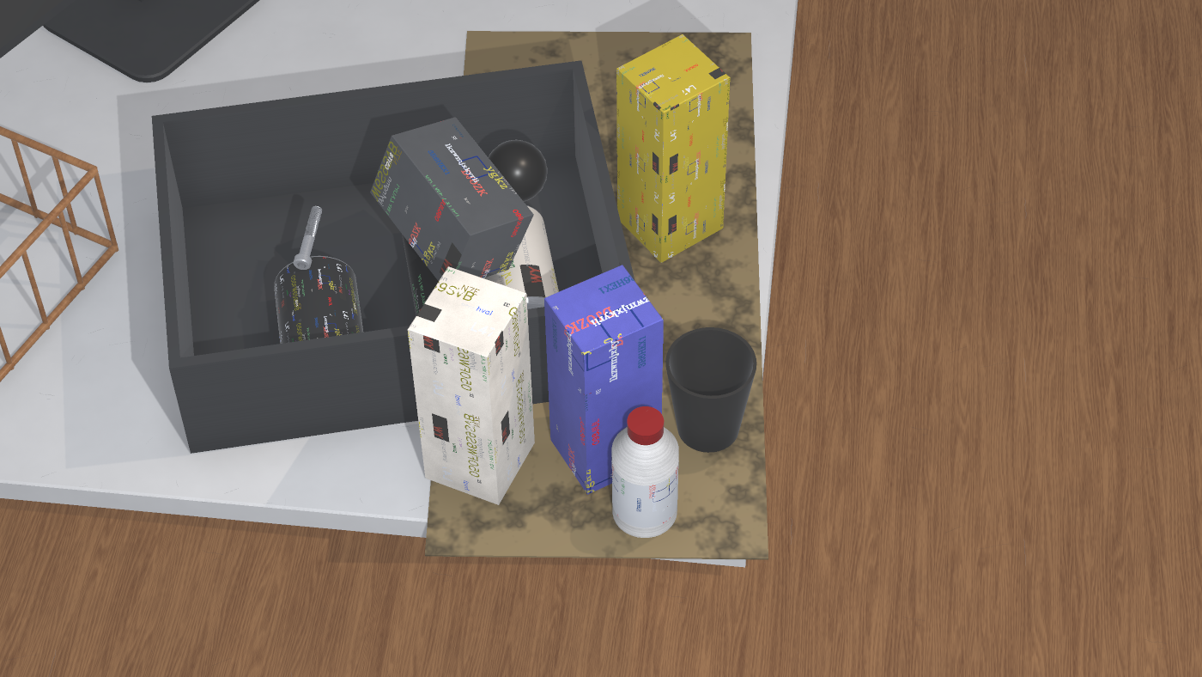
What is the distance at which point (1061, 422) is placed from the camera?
9.854ft

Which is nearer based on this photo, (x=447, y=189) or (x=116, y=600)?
(x=447, y=189)

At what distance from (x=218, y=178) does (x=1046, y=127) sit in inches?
62.08

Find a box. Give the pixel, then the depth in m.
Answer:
(671, 147), 2.013 m

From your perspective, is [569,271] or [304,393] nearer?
[304,393]

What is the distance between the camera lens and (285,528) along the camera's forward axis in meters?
2.909

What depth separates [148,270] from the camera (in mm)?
2130

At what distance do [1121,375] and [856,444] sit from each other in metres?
0.380

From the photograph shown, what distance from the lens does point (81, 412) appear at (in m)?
2.025

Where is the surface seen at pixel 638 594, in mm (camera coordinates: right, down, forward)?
(47, 319, 2841)

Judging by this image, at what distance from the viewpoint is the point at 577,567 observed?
112.89 inches

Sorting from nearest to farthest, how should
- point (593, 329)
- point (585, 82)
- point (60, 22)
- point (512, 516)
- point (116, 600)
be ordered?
1. point (593, 329)
2. point (512, 516)
3. point (585, 82)
4. point (60, 22)
5. point (116, 600)

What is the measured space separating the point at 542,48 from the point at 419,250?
39.3 centimetres

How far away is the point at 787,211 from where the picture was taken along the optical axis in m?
3.245

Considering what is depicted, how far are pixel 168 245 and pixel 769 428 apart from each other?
119.7 cm

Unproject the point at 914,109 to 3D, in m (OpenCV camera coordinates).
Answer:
(0.465, -0.339, 3.371)

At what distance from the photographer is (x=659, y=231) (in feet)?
6.870

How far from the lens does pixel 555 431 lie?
197.4 cm
